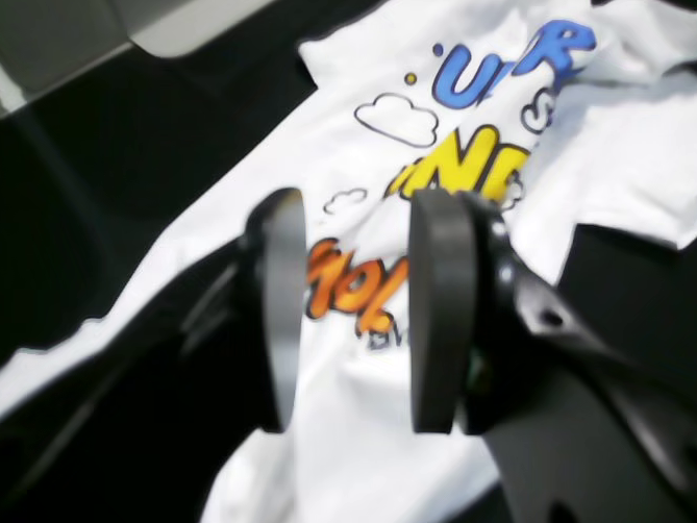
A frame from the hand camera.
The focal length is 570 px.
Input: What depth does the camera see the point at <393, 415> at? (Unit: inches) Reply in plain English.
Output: Looks like 11.7 inches.
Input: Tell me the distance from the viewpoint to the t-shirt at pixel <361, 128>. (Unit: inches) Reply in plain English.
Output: I'd estimate 16.1 inches.
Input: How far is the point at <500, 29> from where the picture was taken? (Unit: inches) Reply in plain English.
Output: Looks like 17.6 inches.
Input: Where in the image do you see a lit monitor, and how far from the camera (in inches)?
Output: I'd need a view that shows the lit monitor, and this one doesn't.
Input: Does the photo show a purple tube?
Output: no
